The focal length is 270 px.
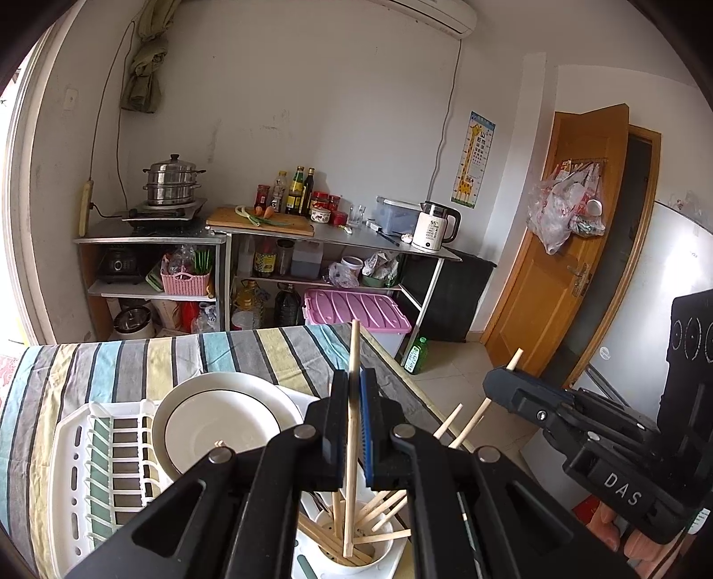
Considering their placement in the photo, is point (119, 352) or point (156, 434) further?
point (119, 352)

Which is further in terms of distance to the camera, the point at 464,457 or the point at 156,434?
the point at 156,434

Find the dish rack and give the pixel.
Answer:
[85, 450]

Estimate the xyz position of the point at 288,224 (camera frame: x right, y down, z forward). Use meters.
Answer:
(-0.263, -0.341, 1.089)

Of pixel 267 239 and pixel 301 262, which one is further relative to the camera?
pixel 301 262

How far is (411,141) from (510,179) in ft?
2.704

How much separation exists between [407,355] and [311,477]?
1538mm

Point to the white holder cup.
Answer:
(357, 564)

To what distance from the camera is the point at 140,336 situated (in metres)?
1.016

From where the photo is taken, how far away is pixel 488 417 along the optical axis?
4.374 ft

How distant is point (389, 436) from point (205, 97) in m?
1.596

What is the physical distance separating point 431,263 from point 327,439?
1.495 metres

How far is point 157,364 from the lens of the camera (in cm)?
33.9

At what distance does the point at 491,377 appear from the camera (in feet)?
0.423

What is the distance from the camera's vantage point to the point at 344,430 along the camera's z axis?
0.082 metres

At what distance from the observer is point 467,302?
6.143 ft

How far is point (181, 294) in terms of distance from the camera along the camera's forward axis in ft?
3.222

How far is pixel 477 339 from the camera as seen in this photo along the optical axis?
2.087m

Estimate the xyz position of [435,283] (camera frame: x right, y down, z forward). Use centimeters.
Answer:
(42.2, -11.9, 135.0)
